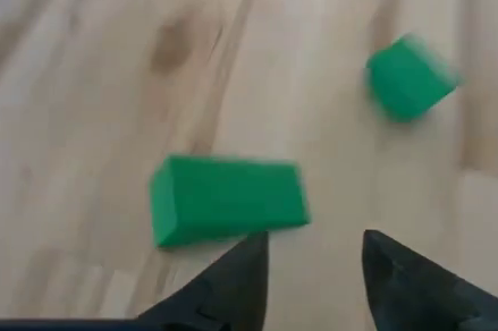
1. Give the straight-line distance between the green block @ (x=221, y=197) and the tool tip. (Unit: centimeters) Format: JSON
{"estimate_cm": 5.6}
